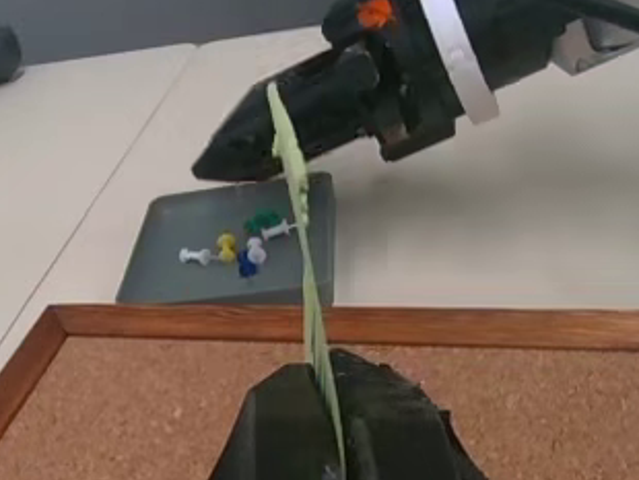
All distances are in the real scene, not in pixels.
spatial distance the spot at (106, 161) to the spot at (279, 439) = 44 cm
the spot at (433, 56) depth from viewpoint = 29 cm
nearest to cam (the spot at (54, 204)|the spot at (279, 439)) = the spot at (279, 439)
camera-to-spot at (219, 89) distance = 55 cm
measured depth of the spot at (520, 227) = 34 cm
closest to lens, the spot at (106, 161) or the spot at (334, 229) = the spot at (334, 229)
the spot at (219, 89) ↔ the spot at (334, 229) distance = 23 cm
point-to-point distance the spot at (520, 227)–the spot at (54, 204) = 26 cm
